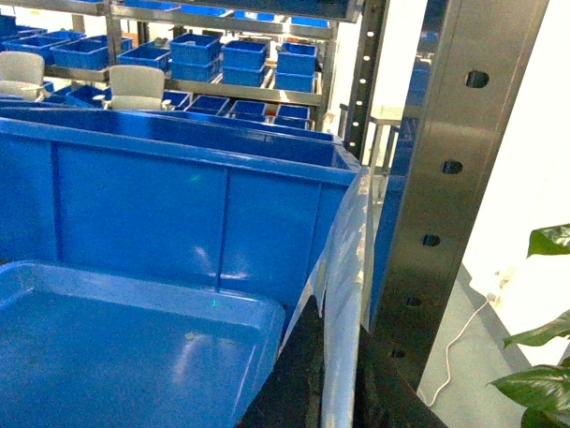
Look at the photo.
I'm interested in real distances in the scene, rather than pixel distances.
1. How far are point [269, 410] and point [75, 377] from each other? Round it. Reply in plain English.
roughly 33 cm
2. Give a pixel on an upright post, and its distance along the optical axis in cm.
[454, 174], 23 cm
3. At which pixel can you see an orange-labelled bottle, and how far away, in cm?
I don't see an orange-labelled bottle.
